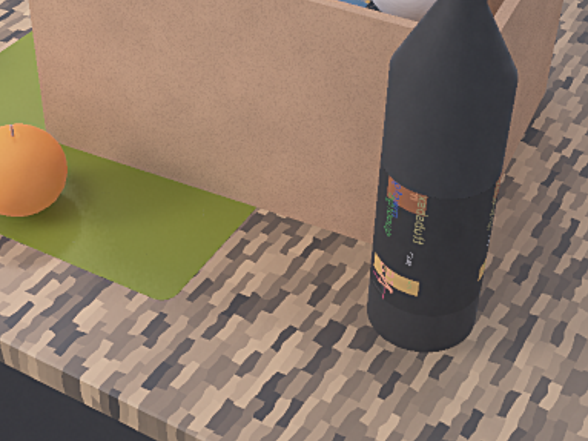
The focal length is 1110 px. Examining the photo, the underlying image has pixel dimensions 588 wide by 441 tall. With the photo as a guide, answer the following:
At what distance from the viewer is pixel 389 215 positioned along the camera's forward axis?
793 millimetres

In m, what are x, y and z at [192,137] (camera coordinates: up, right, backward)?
(0.072, -0.087, -0.965)

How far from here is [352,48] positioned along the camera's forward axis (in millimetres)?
834

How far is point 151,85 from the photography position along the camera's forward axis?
949 mm

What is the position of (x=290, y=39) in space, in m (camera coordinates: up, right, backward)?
(0.140, -0.003, -0.854)

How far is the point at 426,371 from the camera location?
845 mm

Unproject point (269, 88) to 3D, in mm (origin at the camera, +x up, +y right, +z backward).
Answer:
(106, -20, -894)

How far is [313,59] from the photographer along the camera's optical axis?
0.856m

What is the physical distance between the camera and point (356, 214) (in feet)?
3.070

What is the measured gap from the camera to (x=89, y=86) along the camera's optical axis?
98.2 cm

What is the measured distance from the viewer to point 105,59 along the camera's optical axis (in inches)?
37.55

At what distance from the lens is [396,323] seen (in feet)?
2.781

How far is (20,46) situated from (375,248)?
516 millimetres
